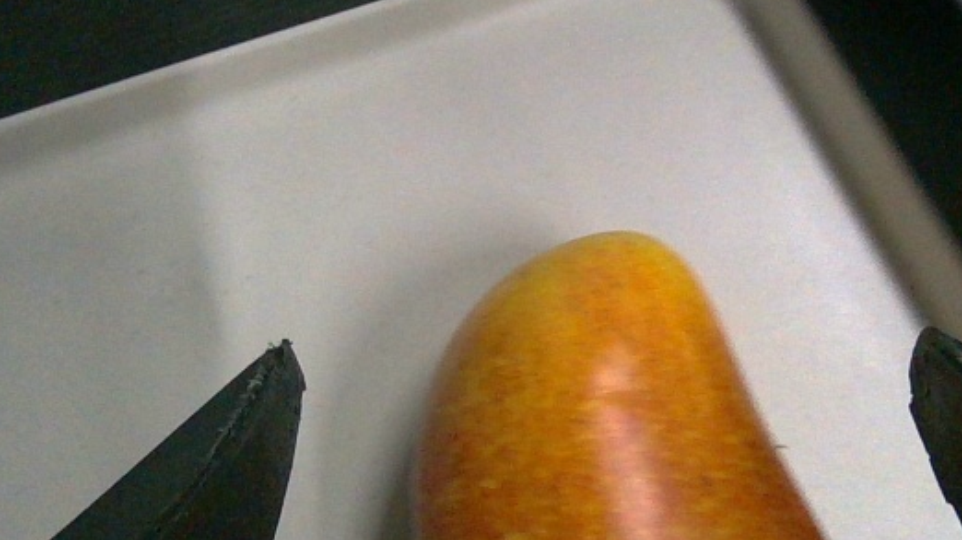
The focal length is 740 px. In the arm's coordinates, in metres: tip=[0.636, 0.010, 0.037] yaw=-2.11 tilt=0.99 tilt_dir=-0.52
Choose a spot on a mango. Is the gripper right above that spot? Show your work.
Mango: pixel (601, 487)
Going straight down, the gripper lands at: (598, 376)
Offset right in the image ≈ -0.001 m
Offset up in the image ≈ -0.014 m
Image right, in the arm's axes = (cos(yaw), sin(yaw)) = (cos(-2.11), sin(-2.11)) = (-0.513, -0.858)
Image up, in the arm's axes = (-sin(yaw), cos(yaw)) = (0.858, -0.513)
Move = offset right × image right + offset up × image up = -0.001 × (-0.513, -0.858) + (-0.014) × (0.858, -0.513) = (-0.011, 0.008) m
New position = tip + move = (0.636, 0.010) + (-0.011, 0.008) = (0.625, 0.018) m
Length of the move = √((-0.011)² + 0.008²) = 0.014 m
Lined up (within 0.02 m)? 0.014 < 0.02, so yes
